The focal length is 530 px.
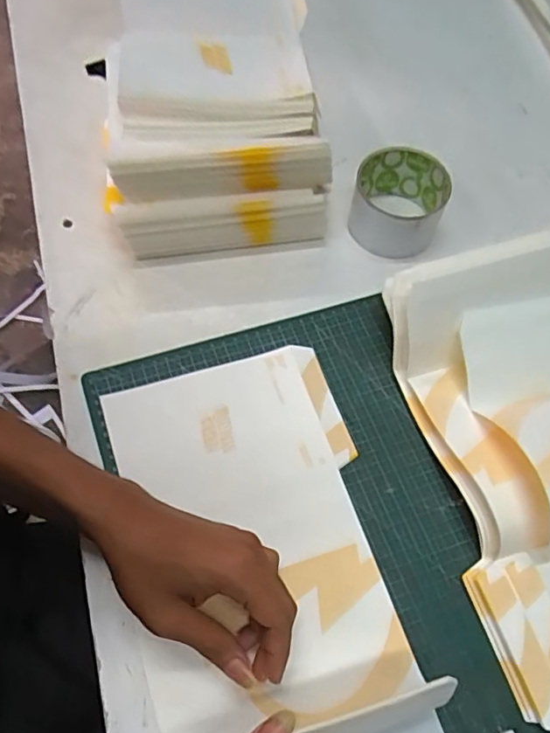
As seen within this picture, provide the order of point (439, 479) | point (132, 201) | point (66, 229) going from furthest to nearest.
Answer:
point (66, 229)
point (132, 201)
point (439, 479)

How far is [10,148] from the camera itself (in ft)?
5.395

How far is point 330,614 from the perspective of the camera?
1.117ft

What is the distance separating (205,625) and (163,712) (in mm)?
77

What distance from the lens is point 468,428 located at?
0.396m

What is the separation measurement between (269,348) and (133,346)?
113 mm

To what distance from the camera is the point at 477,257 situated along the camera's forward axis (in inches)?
16.69

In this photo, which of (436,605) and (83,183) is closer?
(436,605)

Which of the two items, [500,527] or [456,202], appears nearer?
[500,527]

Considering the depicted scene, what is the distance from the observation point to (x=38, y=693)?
361 millimetres

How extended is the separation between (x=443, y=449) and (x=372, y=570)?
10.6 centimetres

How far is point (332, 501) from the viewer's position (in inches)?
15.10

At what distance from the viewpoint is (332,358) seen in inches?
18.10

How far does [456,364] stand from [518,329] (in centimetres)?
5.4

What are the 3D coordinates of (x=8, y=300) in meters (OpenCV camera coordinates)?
(-0.640, -0.141, 1.355)

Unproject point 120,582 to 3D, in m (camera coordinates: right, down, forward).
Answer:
(-0.090, 0.125, 0.290)

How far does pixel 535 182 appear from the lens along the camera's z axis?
0.606m

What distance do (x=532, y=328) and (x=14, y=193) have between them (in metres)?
1.490

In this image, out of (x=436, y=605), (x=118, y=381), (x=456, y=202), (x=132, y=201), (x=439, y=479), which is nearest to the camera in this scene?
(x=436, y=605)

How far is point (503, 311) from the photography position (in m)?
0.428

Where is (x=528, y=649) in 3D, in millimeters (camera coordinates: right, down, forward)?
(168, 187, 320)

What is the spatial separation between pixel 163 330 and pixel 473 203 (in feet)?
1.194

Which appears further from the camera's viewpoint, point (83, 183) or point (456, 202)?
point (456, 202)
